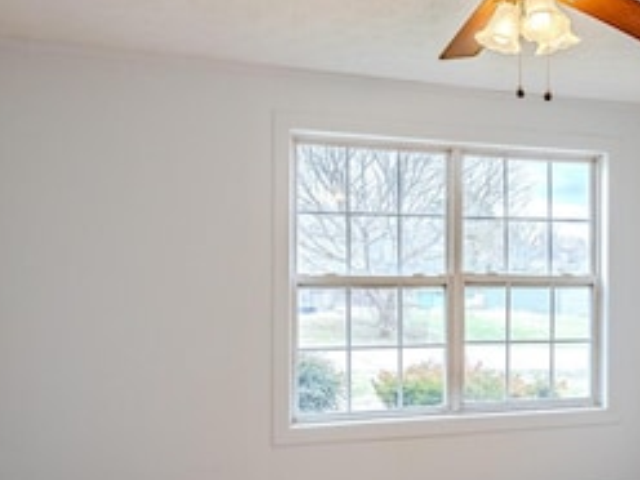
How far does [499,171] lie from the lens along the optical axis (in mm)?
4402

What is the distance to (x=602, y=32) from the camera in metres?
3.20

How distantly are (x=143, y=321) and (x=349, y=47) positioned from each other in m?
1.62

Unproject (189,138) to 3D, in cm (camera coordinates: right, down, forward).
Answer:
(-58, -48, 403)

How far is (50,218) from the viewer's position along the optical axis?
3.91 m

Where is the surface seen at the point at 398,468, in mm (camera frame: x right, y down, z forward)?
(431, 1225, 4067)

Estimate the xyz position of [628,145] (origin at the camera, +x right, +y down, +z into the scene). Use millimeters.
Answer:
(1835, -569, 4372)

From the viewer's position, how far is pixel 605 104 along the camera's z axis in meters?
4.35

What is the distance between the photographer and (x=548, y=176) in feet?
14.6

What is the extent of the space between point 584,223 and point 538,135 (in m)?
0.62

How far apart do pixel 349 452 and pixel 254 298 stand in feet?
3.09

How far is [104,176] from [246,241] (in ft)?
2.27

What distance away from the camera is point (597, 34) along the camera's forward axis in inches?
128

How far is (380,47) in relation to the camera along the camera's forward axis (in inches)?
143

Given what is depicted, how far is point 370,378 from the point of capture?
13.8ft

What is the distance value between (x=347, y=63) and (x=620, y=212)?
1821 mm

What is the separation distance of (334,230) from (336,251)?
0.36 ft

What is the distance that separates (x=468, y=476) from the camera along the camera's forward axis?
4.12m
